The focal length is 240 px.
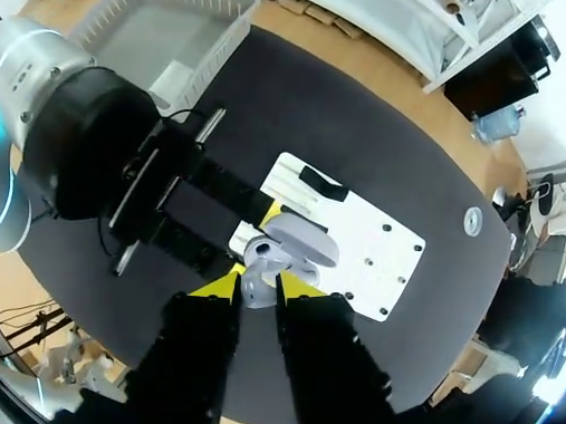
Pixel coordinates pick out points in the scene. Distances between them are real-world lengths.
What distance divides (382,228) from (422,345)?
304 millimetres

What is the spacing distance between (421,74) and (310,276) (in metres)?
1.708

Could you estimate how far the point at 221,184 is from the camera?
5.55 inches

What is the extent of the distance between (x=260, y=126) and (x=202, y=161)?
0.719ft

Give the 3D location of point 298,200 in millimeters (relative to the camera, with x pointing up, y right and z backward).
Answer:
(16, 22, -332)

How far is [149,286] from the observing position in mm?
311

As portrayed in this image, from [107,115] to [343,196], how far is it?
0.282 meters

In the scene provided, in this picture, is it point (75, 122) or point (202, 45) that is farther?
point (202, 45)

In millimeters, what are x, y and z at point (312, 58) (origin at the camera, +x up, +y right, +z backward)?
(262, 55, -343)

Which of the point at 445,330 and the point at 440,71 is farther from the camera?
the point at 440,71

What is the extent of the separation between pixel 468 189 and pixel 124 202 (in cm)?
56.3

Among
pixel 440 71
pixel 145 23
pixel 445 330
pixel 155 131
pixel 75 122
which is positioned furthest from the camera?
pixel 440 71

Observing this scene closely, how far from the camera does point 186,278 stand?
0.319 metres

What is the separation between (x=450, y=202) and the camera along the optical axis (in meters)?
0.381

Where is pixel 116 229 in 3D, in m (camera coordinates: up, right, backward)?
(-0.012, -0.096, -0.113)

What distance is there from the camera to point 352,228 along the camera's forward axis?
34.4cm

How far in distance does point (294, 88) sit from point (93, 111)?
338 mm

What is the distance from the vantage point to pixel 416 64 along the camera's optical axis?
40.89 inches

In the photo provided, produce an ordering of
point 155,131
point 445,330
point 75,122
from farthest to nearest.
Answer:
1. point 445,330
2. point 155,131
3. point 75,122

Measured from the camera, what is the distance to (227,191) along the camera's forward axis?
0.142 m

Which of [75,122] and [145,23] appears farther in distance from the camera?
[145,23]

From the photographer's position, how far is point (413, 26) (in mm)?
1024

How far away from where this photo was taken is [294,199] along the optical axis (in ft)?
1.089
